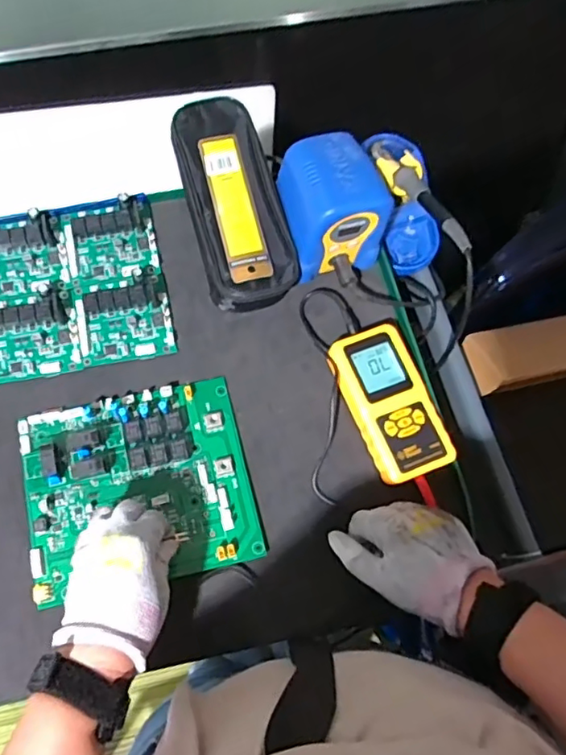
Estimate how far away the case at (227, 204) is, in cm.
57.3
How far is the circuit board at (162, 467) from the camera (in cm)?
49.5
